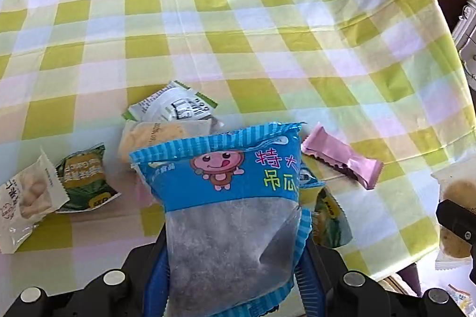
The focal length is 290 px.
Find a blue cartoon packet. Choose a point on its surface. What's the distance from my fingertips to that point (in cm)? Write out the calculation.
Where the fingertips would meet: pixel (235, 228), depth ≈ 13.1 cm
Blue cartoon packet: pixel (238, 226), depth ≈ 9.7 cm
Ahead = object depth − fingertip depth = 9.7 − 13.1 = -3.4 cm
Right of the fingertips ≈ 0.1 cm
Down from the fingertips ≈ -1.0 cm
Total distance = √(ahead² + right² + down²) = √((-3.4)² + 0.1² + (-1.0)²) = 3.5 cm
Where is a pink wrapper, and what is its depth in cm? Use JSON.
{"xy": [322, 146], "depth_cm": 26.8}
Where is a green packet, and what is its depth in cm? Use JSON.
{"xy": [81, 171], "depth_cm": 19.9}
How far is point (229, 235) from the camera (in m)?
0.096
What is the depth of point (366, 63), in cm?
40.1
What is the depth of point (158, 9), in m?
0.391
